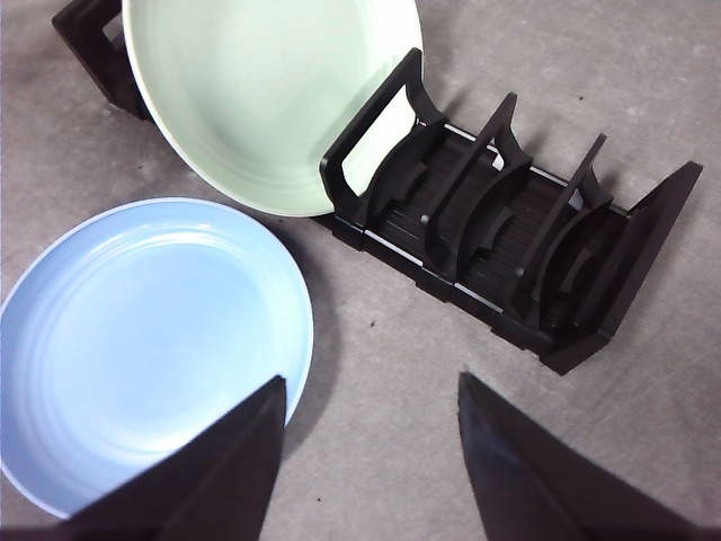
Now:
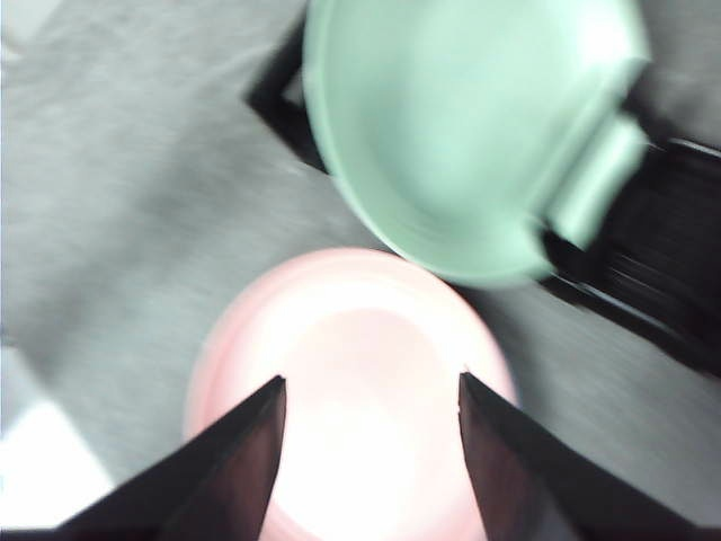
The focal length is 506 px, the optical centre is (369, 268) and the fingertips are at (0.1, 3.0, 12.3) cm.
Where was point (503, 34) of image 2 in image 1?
[312, 12]
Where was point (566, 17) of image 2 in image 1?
[366, 11]
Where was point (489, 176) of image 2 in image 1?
[294, 133]
